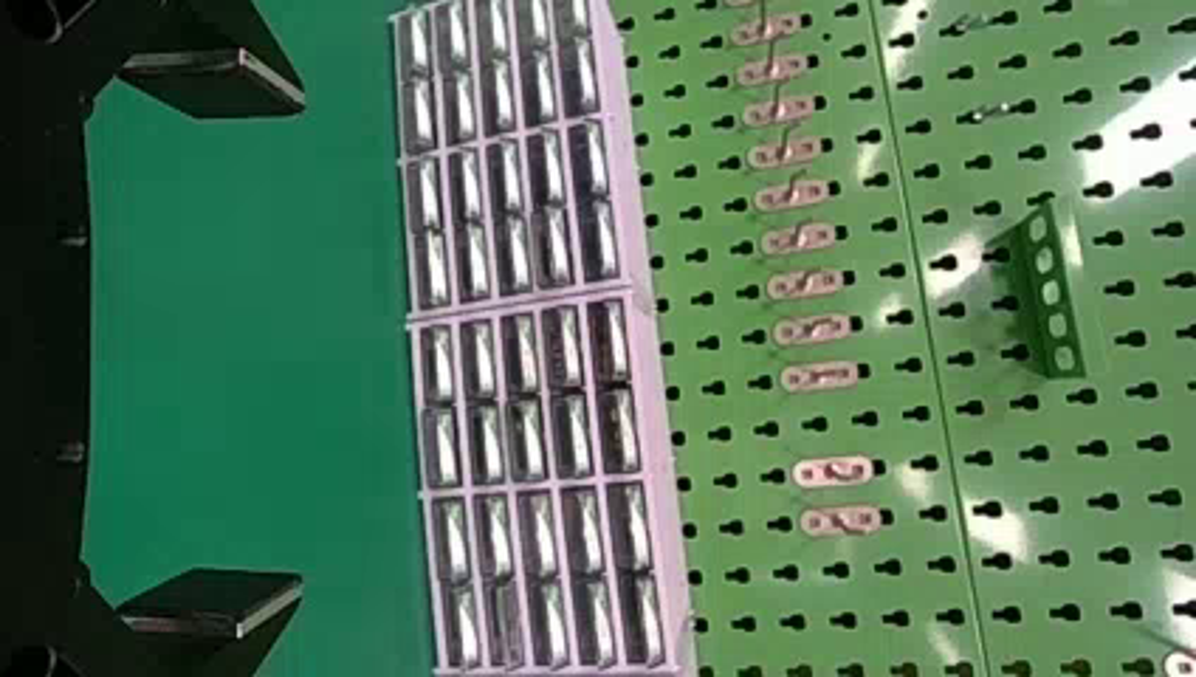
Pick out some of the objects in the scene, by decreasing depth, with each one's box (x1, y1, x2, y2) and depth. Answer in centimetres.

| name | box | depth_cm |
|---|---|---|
| green metal pegboard | [615, 0, 1196, 677] | 61.3 |
| green perforated bracket | [1015, 200, 1089, 378] | 54.4 |

